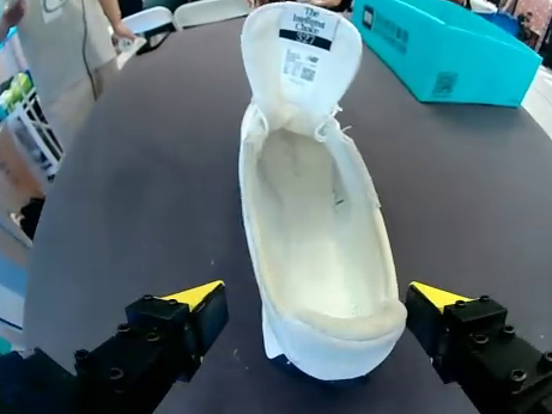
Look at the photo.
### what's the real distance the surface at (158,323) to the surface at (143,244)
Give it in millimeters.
~196 mm

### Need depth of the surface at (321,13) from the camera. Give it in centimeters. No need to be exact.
~12 cm

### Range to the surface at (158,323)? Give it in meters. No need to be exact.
~0.07 m

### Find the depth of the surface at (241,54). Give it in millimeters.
~460 mm

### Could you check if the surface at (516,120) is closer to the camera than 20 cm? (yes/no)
no

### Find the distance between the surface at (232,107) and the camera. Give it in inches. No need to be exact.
~14 in

